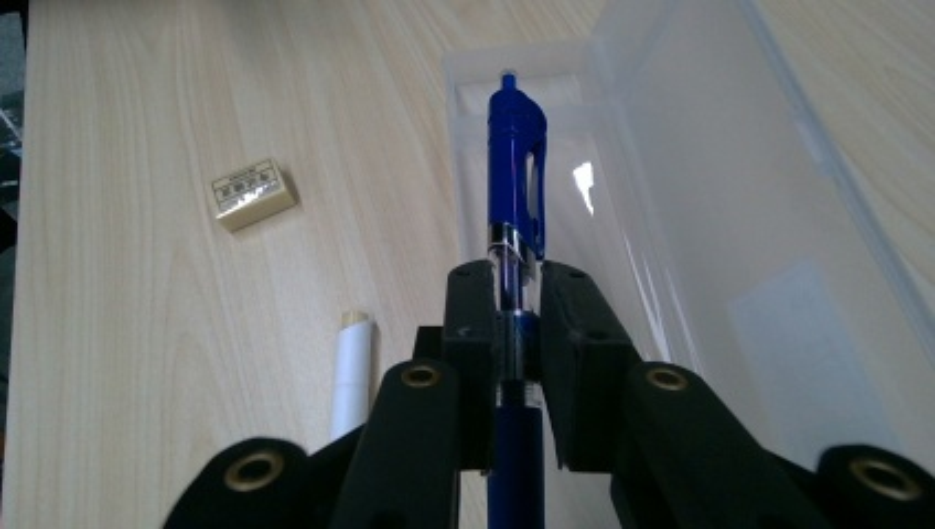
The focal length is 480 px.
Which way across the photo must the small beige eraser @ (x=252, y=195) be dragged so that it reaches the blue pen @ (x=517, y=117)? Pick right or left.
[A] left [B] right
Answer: B
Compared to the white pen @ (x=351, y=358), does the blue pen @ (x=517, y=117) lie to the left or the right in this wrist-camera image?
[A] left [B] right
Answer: B
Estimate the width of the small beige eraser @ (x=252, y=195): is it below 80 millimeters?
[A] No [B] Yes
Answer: B
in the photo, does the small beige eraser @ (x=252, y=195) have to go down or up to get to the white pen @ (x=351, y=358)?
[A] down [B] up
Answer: A
